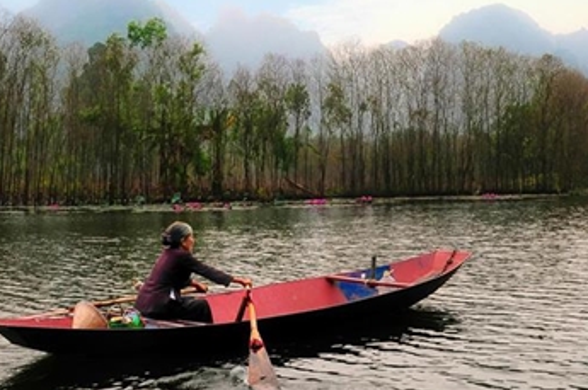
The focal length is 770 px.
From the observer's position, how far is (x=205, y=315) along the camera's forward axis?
13667 millimetres

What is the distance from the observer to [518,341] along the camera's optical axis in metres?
13.9

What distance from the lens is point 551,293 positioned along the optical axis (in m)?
18.7

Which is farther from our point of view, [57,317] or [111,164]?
[111,164]

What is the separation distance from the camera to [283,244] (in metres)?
31.6

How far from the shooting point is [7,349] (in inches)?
558

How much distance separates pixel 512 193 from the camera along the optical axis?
77.4m

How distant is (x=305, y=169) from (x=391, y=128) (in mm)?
10016

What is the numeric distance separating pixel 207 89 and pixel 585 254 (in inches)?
1976

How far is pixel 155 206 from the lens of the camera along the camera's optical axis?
2392 inches

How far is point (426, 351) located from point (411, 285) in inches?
97.6

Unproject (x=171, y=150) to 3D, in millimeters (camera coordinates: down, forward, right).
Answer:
(-3819, 67244, -10384)

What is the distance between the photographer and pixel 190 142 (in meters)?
67.8

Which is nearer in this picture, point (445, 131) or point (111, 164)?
point (111, 164)

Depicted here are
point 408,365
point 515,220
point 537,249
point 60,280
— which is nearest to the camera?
point 408,365

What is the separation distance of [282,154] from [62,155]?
1990cm

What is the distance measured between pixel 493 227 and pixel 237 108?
39.4m

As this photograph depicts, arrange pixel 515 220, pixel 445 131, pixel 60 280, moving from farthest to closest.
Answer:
pixel 445 131 → pixel 515 220 → pixel 60 280

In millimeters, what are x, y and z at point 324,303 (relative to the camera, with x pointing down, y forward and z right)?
(2325, 16540, 673)

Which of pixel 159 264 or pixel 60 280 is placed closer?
pixel 159 264

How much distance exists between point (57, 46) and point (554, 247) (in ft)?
170

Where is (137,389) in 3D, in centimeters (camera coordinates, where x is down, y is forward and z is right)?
(285, 1173, -228)

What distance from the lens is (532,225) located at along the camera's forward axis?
126 ft
